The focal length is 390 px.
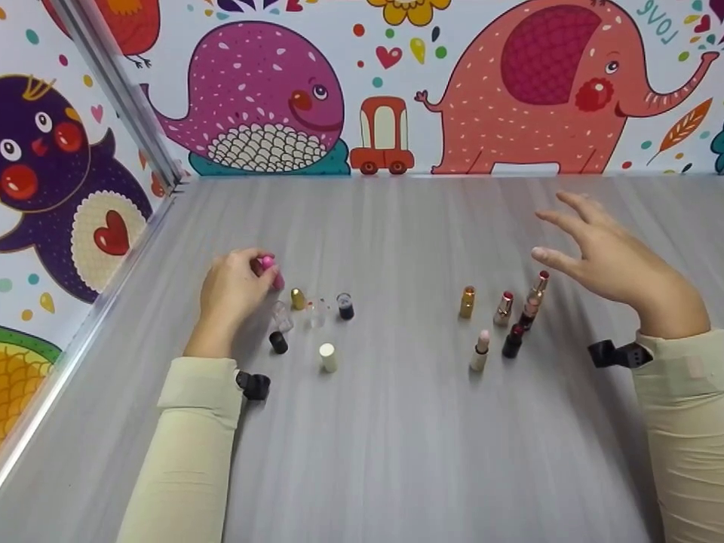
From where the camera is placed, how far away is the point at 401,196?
2.546 feet

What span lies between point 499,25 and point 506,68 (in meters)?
0.07

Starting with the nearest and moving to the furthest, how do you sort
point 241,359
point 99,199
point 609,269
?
point 609,269 → point 241,359 → point 99,199

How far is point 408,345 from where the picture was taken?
22.24 inches

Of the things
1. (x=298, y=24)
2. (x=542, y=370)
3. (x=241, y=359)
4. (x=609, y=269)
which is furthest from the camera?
(x=298, y=24)

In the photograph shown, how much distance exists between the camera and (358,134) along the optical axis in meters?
0.80

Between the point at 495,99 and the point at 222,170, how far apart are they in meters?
0.60

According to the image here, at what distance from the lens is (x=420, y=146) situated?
31.69 inches

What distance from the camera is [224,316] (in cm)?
48.9

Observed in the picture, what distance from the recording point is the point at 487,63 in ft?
2.18

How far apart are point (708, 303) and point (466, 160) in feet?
1.62

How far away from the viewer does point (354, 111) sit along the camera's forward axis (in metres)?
0.76

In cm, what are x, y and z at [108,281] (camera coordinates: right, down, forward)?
(-46.1, 1.7, 77.0)

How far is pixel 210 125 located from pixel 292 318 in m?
0.46

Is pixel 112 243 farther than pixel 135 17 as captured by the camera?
Yes

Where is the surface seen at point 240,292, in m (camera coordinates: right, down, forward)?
(-0.149, 0.027, 0.508)

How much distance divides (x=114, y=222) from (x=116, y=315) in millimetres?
218

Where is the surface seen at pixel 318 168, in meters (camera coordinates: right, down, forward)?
(-0.092, -0.226, 0.871)

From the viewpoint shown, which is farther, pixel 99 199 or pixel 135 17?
pixel 99 199

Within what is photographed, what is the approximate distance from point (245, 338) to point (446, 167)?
532 mm

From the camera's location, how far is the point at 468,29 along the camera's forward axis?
629 mm

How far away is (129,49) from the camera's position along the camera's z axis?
72.4cm
